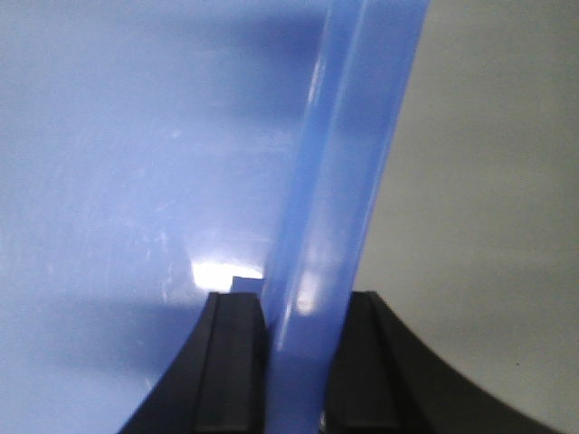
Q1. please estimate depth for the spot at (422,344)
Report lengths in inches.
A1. 3.3 in.

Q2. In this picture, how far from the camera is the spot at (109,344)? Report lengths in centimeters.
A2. 15.1 cm.

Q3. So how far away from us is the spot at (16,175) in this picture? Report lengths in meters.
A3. 0.152 m.

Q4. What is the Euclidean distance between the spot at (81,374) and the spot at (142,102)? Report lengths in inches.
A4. 3.7 in.

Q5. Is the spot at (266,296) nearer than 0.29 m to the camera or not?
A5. Yes.

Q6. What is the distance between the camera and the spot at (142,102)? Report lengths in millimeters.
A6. 149 mm.

